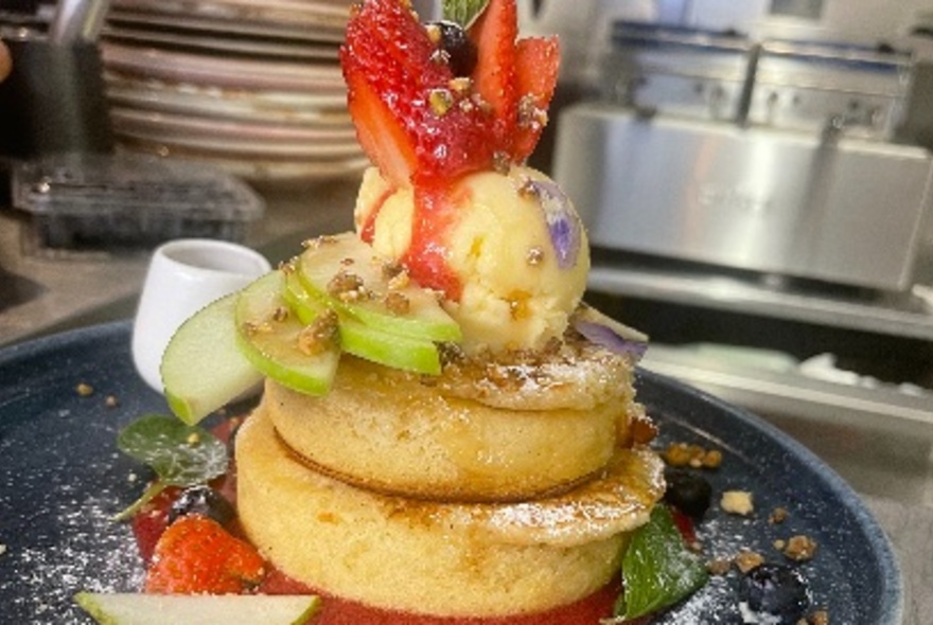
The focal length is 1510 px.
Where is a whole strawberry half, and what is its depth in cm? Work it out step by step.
Position in the image: (203, 560)
Endpoints: (153, 557), (265, 564)
Apparent size = √((265 − 153)² + (564 − 557)²) = 112 px
Physical size ≈ 2.9 cm
Depth = focal length × physical size / apparent size = 1510 × 2.9 / 112 = 39.1 cm
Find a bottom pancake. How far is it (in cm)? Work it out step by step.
Position in the image: (437, 536)
Endpoints: (240, 517), (618, 549)
Apparent size = √((618 − 240)² + (549 − 517)²) = 379 px
Physical size ≈ 9.8 cm
Depth = focal length × physical size / apparent size = 1510 × 9.8 / 379 = 39.0 cm
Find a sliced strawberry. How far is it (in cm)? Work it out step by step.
Position in the image: (533, 90)
Endpoints: (522, 161), (542, 37)
Apparent size = √((542 − 522)² + (161 − 37)²) = 126 px
Physical size ≈ 3.3 cm
Depth = focal length × physical size / apparent size = 1510 × 3.3 / 126 = 39.5 cm
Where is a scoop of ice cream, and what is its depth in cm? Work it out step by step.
Position in the image: (488, 251)
Endpoints: (361, 185), (581, 296)
Apparent size = √((581 − 361)² + (296 − 185)²) = 246 px
Physical size ≈ 6.4 cm
Depth = focal length × physical size / apparent size = 1510 × 6.4 / 246 = 39.3 cm
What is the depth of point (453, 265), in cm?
38.9
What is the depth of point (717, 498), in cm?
45.1
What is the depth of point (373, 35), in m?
0.38
